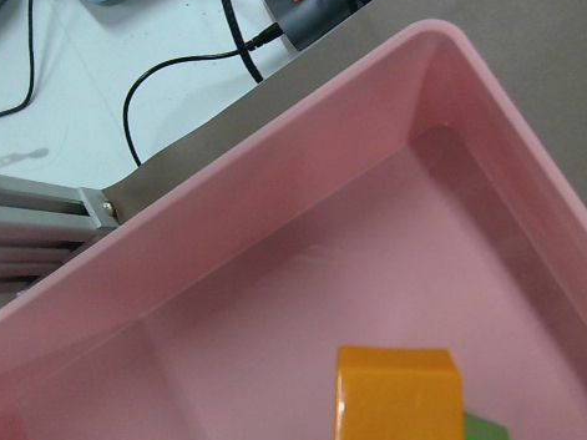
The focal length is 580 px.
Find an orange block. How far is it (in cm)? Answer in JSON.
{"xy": [399, 424], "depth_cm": 13.1}
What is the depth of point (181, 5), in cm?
45.6
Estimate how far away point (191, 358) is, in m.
0.31
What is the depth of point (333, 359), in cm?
29.6
